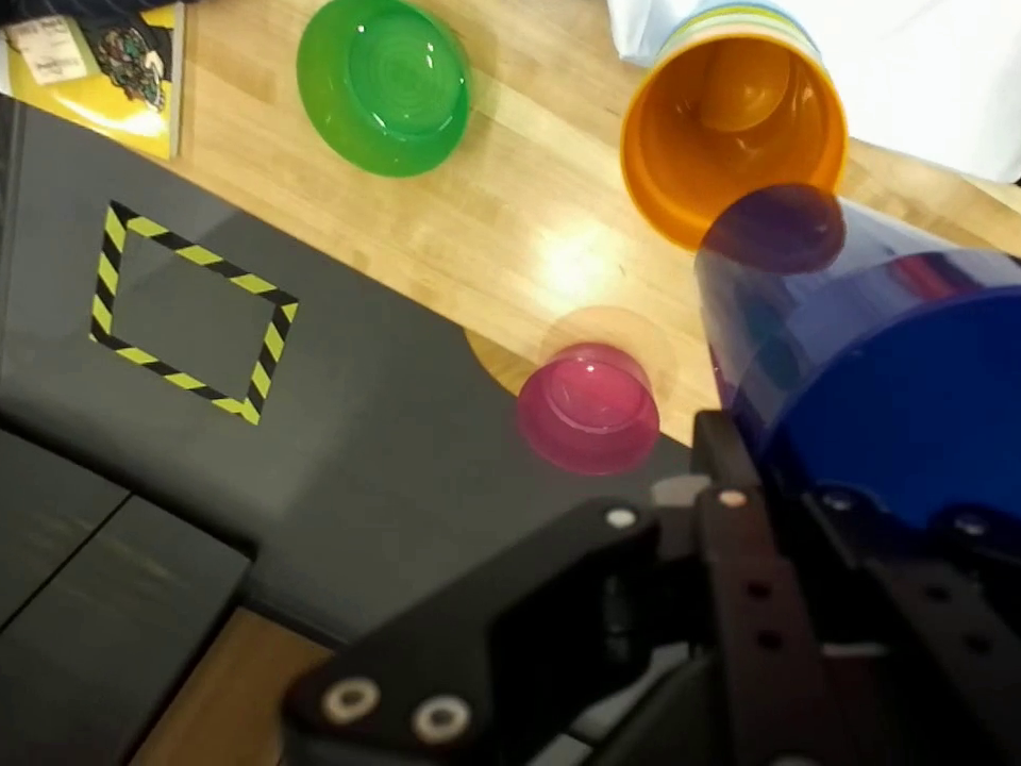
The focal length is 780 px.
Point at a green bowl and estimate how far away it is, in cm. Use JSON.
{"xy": [383, 70], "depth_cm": 55.5}
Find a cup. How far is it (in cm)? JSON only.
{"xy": [733, 123], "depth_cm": 42.8}
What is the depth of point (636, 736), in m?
0.081
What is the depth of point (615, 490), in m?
2.109
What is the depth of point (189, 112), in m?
0.598
